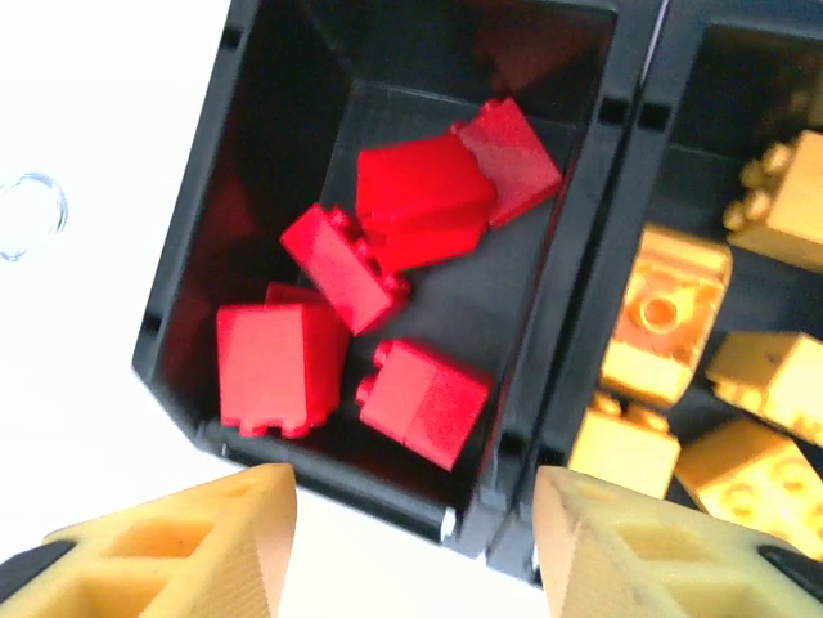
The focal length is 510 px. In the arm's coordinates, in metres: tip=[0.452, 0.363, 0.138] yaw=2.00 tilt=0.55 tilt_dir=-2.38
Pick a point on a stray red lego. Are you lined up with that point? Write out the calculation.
Stray red lego: pixel (425, 399)
Going straight down, the gripper lands at: (462, 417)
Gap right in the picture ~ -0.014 m
Gap up in the picture ~ 0.005 m
Picture right, in the arm's axes = (cos(yaw), sin(yaw)) = (cos(2.00), sin(2.00)) = (-0.416, 0.909)
Picture up, in the arm's axes = (-sin(yaw), cos(yaw)) = (-0.909, -0.416)
Move = gap right * picture right + gap up * picture up = -0.014 * (-0.416, 0.909) + 0.005 * (-0.909, -0.416) = (0.001, -0.015) m
New position = tip + move = (0.452, 0.363) + (0.001, -0.015) = (0.453, 0.348) m
Distance to move = sqrt(0.001**2 + (-0.015)**2) = 0.015 m
Lined up (within 0.02 m)? 0.015 < 0.02, so yes
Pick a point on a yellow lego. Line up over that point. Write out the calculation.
Yellow lego: pixel (682, 273)
Going straight down, the gripper lands at: (462, 417)
Gap right in the picture ~ 0.074 m
Gap up in the picture ~ 0.050 m
Picture right, in the arm's axes = (cos(yaw), sin(yaw)) = (cos(2.00), sin(2.00)) = (-0.416, 0.909)
Picture up, in the arm's axes = (-sin(yaw), cos(yaw)) = (-0.909, -0.416)
Move = gap right * picture right + gap up * picture up = 0.074 * (-0.416, 0.909) + 0.050 * (-0.909, -0.416) = (-0.076, 0.046) m
New position = tip + move = (0.452, 0.363) + (-0.076, 0.046) = (0.376, 0.409) m
Distance to move = sqrt((-0.076)**2 + 0.046**2) = 0.089 m
Already lined up (within 0.02 m)? 0.089 >= 0.02, so no
